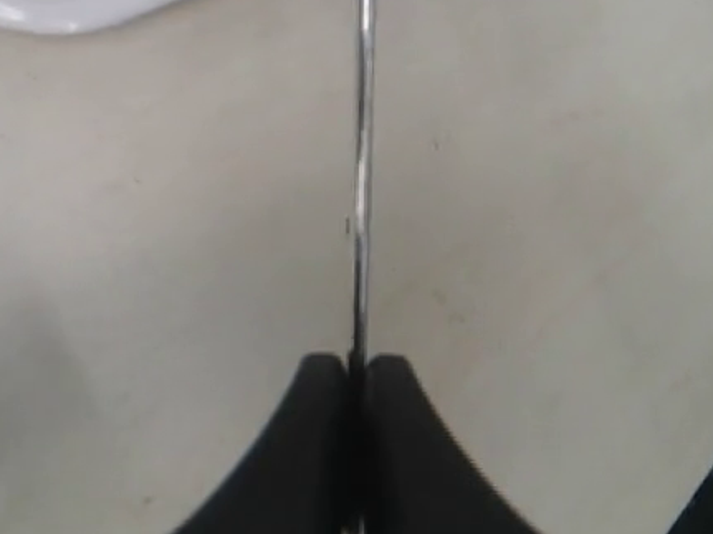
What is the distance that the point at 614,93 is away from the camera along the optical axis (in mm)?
274

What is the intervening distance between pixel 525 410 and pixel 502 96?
0.09 m

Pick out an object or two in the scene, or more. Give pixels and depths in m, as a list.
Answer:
- skewer (363, 134): 0.204 m

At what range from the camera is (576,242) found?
0.856ft

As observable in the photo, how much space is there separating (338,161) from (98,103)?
0.201ft

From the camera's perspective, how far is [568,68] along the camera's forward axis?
258mm

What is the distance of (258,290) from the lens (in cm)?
18.6

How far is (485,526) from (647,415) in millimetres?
229

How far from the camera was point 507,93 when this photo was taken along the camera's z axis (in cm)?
23.9

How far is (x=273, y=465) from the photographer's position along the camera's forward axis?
0.09 m

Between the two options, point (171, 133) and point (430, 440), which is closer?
point (430, 440)

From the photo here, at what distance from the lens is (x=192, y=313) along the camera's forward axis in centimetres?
17.5

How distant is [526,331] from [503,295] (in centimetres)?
1.5

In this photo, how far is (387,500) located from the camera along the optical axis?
0.08 metres

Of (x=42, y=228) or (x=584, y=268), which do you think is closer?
(x=42, y=228)

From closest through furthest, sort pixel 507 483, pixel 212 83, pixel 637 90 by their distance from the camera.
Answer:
pixel 212 83 < pixel 507 483 < pixel 637 90

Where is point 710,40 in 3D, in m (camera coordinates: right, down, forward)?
(0.138, -0.088, 0.315)

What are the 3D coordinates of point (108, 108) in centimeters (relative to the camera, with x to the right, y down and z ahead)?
(-5.0, -3.2, 16.2)
